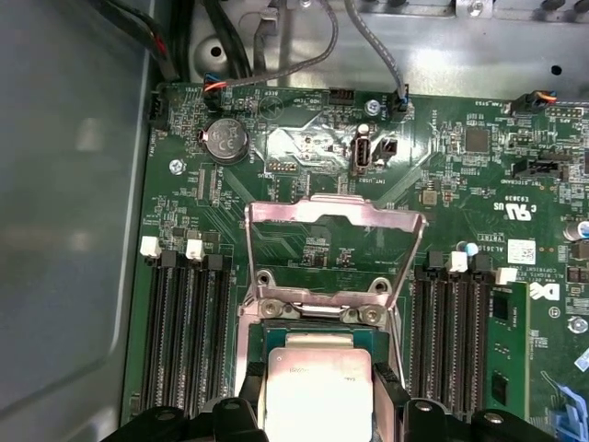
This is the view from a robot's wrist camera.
Input: Does the gap between the lens and the white sticker at column 521, row 251 exceed 90 millimetres? Answer yes or no.
Output: yes
Input: From the camera, how far is pixel column 102, row 102 (mm)?
Output: Roughly 144 millimetres from the viewpoint.
Input: Any idea how far the green circuit board at column 442, row 166 is from the white sticker at column 521, row 251 (mm)?
Output: ~55 millimetres
Input: Report the depth value at the green circuit board at column 442, row 166. (Unit: mm)
Output: 177 millimetres, roughly.
Input: From where this photo was taken, how far away is pixel column 314, row 25 (mm)?
Output: About 200 millimetres.
Input: Of pixel column 273, row 21 and pixel column 184, row 316, which is a longer way from the camera?
Output: Pixel column 273, row 21 is deeper.
Input: Am I right that pixel column 256, row 256 is closer to the camera than pixel column 264, row 49, or not? Answer yes or no.
Output: yes
